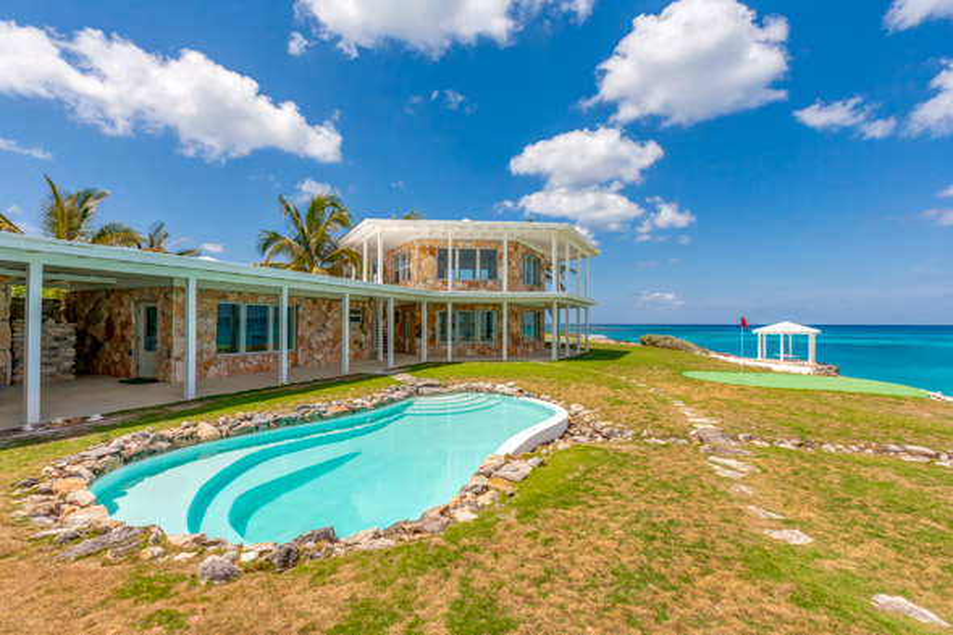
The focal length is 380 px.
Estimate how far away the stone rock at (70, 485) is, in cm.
440.6
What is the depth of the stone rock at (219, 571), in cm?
292.8
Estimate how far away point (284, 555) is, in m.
3.16
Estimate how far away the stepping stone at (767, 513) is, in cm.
399.2
